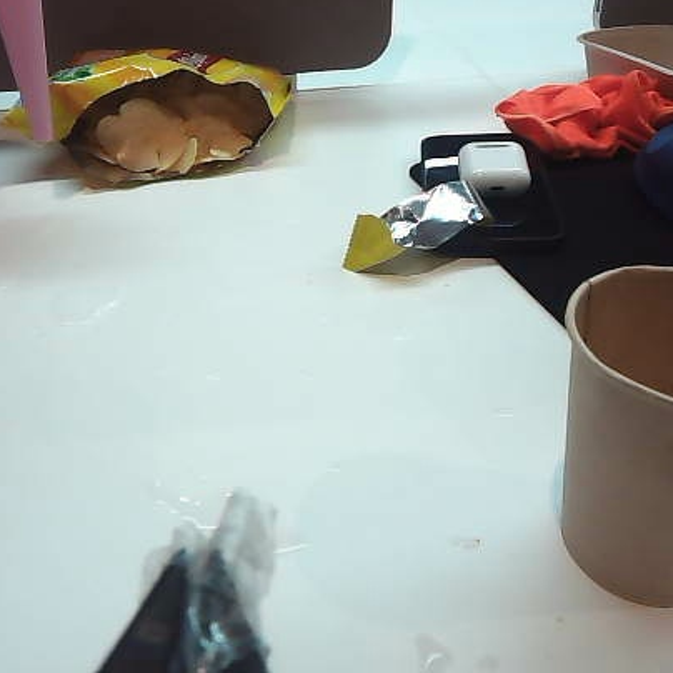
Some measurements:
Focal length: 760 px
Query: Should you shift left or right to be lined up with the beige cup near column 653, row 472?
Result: Right, I think.
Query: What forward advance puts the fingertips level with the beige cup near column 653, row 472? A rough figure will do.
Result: About 4 inches.
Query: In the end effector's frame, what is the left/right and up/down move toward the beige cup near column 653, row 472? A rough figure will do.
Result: Go 5 inches right and 3 inches down.
